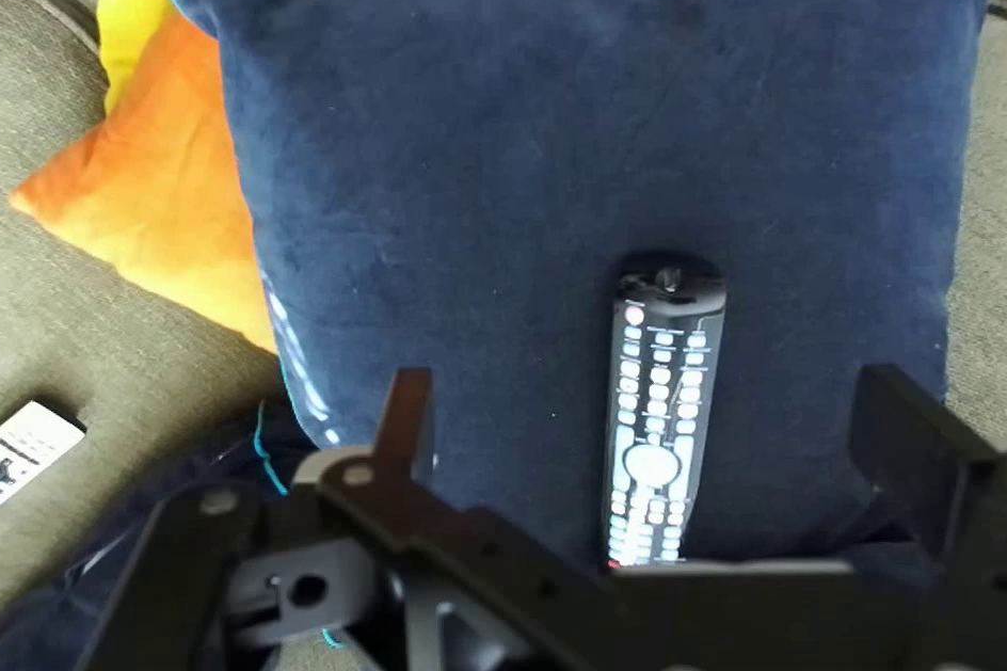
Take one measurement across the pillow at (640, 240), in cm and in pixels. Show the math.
True size ≈ 35.9 cm
Endpoints: (261, 261), (956, 223)
Size in the image = √((956 - 261)² + (261 - 223)²) = 696 px
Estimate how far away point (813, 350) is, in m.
0.39
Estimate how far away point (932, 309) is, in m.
0.41
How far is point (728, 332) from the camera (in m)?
0.38
